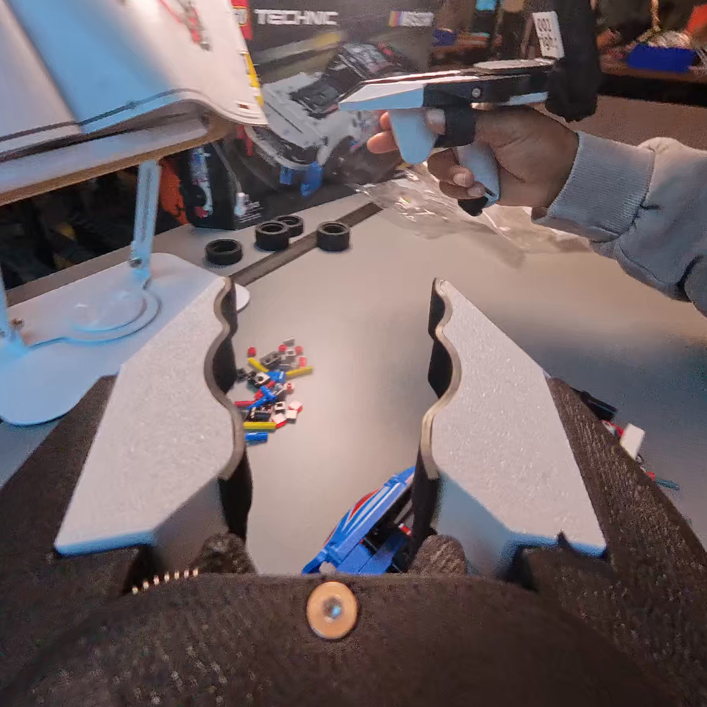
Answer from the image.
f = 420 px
[request] How far is the spot at pixel (x=60, y=525) from where the picture was taken, in mm?
[reply] 63 mm
[request] How far is the spot at pixel (x=440, y=539) from where the picture was taken, in mm?
[reply] 64 mm
[request] How far is the spot at pixel (x=511, y=579) from where the picture was taken, in mm?
[reply] 68 mm
